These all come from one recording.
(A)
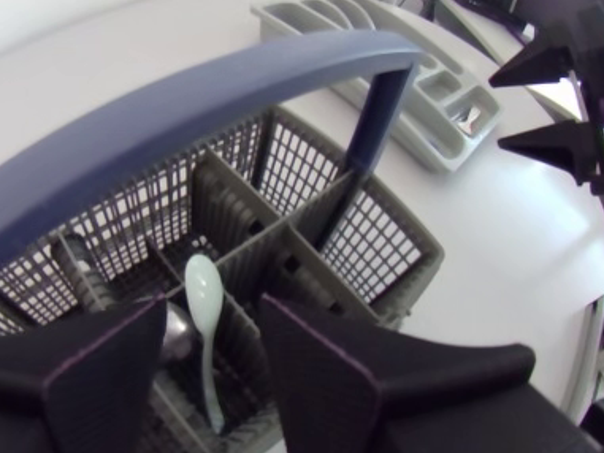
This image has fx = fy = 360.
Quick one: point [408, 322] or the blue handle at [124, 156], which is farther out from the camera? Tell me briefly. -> Looks like point [408, 322].
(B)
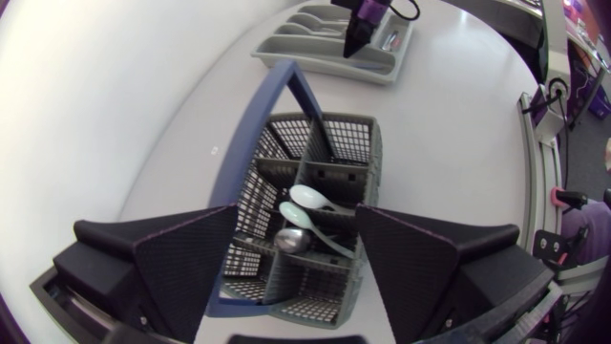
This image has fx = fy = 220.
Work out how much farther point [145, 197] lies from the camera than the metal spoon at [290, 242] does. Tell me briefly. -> By about 278 millimeters.
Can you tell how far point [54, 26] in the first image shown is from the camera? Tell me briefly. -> Looks like 427 millimeters.
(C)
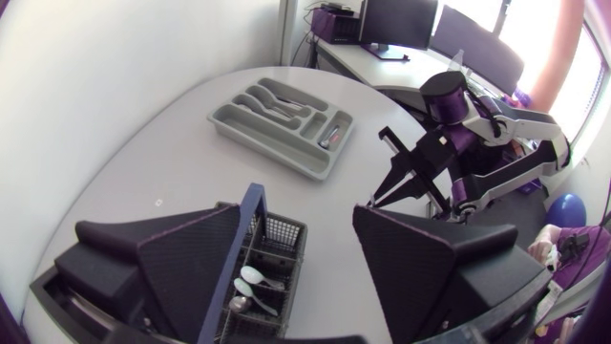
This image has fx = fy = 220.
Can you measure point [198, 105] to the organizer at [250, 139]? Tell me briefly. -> My estimate is 305 millimeters.
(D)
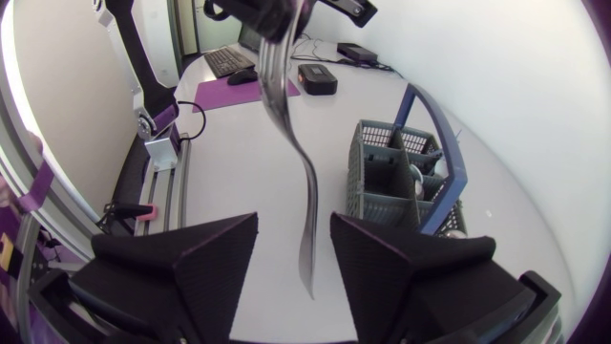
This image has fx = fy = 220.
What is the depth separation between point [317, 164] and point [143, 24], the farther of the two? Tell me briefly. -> 1319 millimeters more distance.
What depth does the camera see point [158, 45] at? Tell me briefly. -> Close to 2055 millimeters.
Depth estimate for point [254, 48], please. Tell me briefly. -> 1059 millimeters from the camera.
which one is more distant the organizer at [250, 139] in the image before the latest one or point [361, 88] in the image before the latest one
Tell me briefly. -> Probably point [361, 88] in the image before the latest one.
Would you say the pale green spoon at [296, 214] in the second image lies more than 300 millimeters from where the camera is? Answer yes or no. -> no
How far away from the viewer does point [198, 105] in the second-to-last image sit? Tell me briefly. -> It's about 676 millimeters away.
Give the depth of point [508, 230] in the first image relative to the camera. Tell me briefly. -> I'd estimate 407 millimeters.
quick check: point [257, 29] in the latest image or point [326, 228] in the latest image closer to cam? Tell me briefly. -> Point [257, 29] in the latest image is the nearer one.
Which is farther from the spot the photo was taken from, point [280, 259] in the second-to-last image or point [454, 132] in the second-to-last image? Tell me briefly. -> The more distant is point [280, 259] in the second-to-last image.
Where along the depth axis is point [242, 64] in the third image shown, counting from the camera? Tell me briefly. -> Maybe 1030 millimeters.
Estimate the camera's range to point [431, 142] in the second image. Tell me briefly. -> It's roughly 306 millimeters from the lens.
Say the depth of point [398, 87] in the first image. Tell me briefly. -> About 157 millimeters.
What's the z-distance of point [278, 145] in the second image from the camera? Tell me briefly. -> About 309 millimeters from the camera.
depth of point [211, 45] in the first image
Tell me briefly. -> That's 465 millimeters.
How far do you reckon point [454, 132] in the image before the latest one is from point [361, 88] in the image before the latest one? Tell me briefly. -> About 672 millimeters.
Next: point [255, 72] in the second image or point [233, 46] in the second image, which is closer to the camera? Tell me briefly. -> The closer one is point [255, 72] in the second image.
